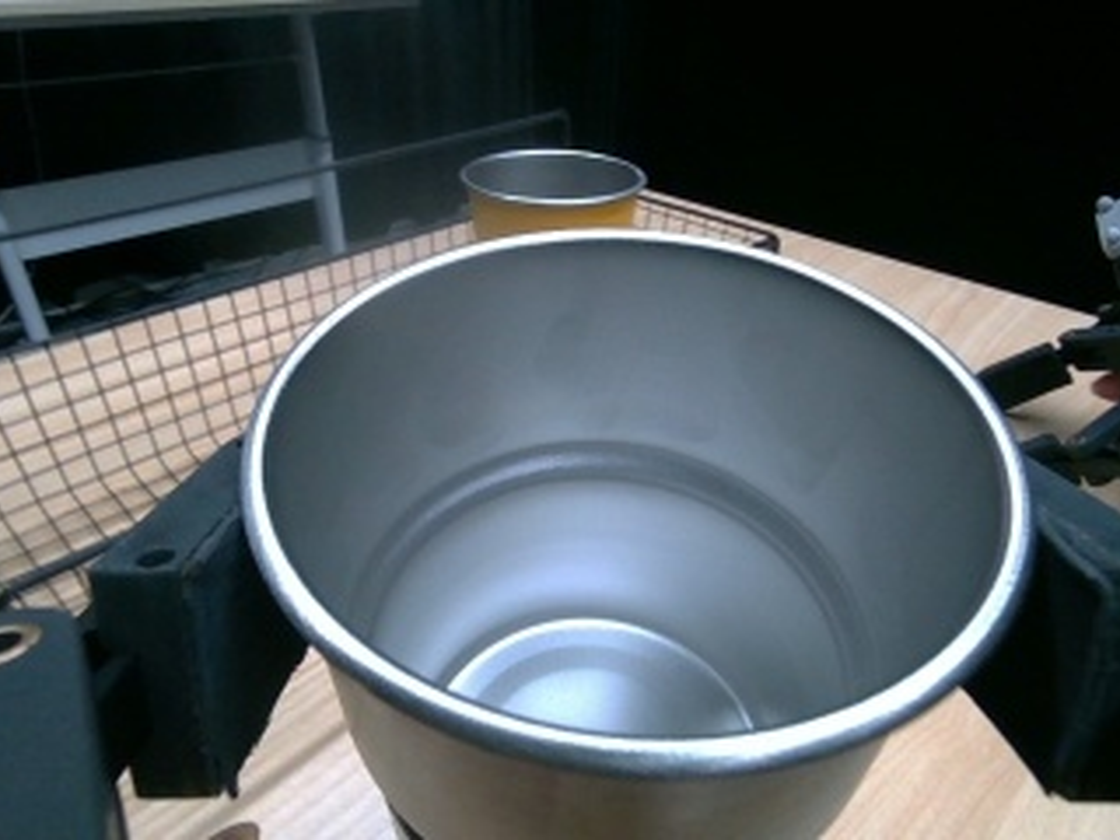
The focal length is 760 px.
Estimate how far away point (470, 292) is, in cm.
9.5
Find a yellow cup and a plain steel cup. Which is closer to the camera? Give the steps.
Yellow cup: pixel (561, 176), depth ~ 39.0 cm
Plain steel cup: pixel (638, 491), depth ~ 12.0 cm
Depths: 12.0 < 39.0
Closer to the camera: plain steel cup
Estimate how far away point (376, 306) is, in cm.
8.7
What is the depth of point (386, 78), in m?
2.24
